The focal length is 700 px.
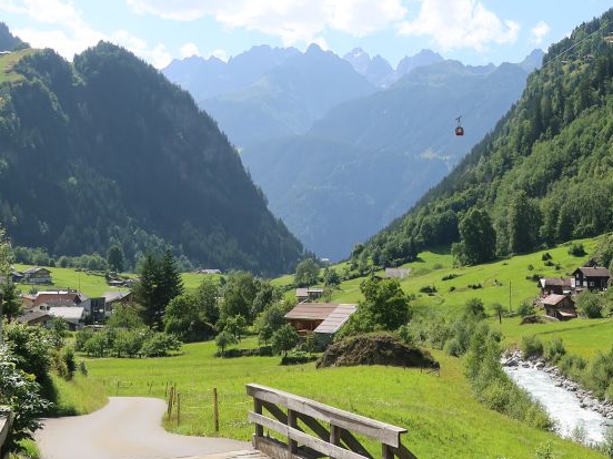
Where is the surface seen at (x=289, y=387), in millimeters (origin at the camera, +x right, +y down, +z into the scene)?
(-973, 9492, 41438)

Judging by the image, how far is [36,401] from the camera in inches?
502

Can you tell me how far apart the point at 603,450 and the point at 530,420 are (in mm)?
5273

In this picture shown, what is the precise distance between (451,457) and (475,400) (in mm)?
24644

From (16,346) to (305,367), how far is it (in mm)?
38233

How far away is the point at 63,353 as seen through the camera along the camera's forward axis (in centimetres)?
4956

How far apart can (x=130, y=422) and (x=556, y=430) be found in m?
34.3

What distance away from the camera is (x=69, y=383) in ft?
141

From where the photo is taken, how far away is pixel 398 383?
48.0 m

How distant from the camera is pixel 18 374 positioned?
12657 millimetres

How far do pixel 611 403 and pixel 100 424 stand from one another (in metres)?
52.4

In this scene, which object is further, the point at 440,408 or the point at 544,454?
the point at 440,408

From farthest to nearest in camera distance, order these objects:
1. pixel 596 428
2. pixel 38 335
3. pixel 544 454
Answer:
pixel 596 428 → pixel 38 335 → pixel 544 454

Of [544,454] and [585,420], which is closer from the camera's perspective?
[544,454]

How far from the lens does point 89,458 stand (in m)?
20.9

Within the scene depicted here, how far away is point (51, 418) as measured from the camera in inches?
1293

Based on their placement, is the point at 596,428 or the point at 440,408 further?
the point at 596,428

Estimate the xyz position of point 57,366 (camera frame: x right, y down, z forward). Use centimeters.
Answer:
(-1543, 862, 4450)

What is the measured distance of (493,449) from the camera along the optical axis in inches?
1185

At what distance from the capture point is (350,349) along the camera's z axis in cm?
6187

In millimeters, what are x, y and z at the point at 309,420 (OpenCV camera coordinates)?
(76, 4116, 14792)

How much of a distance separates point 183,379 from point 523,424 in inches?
1113

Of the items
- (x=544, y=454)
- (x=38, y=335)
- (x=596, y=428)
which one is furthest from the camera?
(x=596, y=428)
